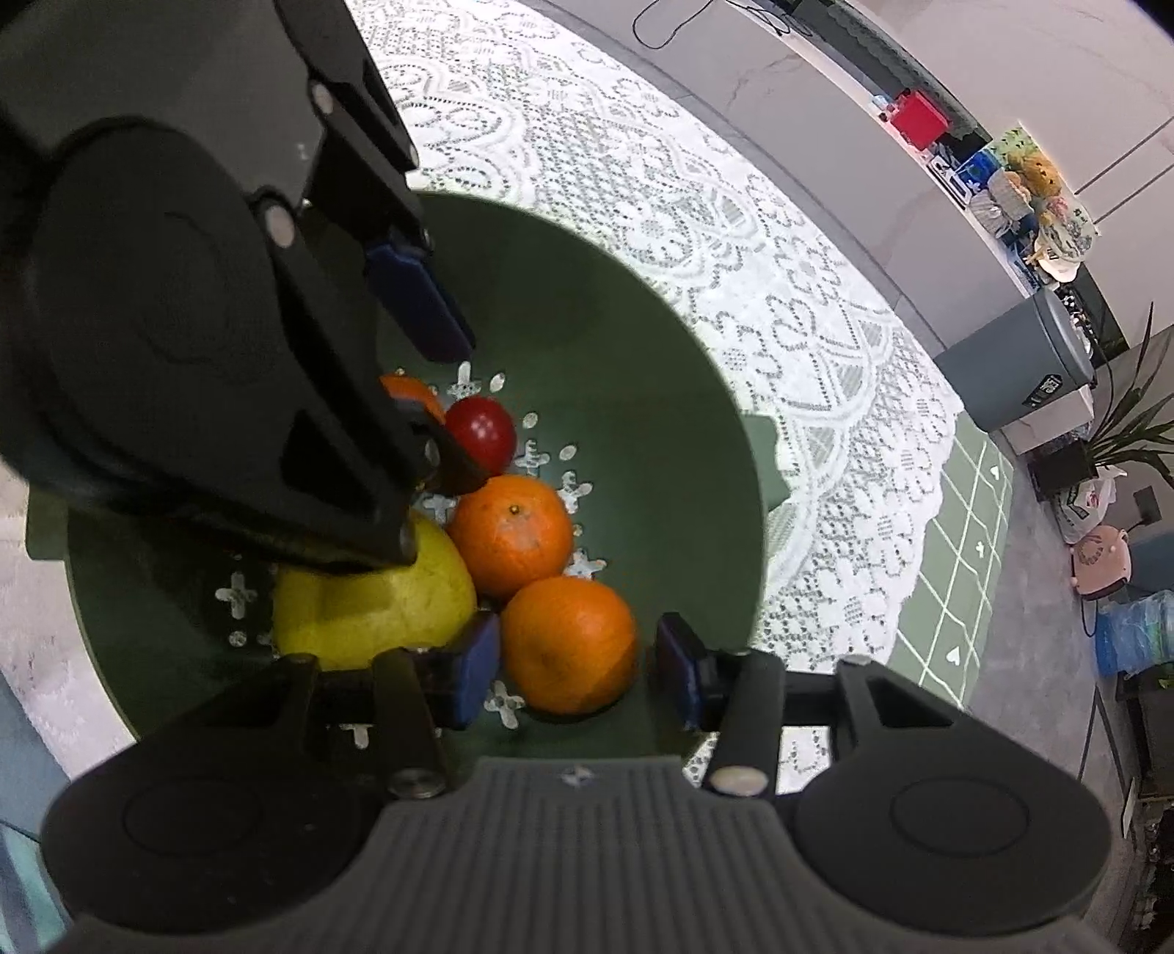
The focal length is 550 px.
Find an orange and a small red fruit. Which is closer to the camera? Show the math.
Orange: pixel (569, 630), depth ≈ 13.8 cm
Small red fruit: pixel (478, 422), depth ≈ 18.8 cm
Comparison: 13.8 < 18.8
Answer: orange
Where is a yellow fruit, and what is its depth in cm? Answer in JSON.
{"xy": [344, 621], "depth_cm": 13.1}
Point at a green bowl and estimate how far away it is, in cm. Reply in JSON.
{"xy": [593, 356], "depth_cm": 20.0}
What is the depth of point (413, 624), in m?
0.138
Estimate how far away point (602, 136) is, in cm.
33.2
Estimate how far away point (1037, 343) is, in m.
0.880
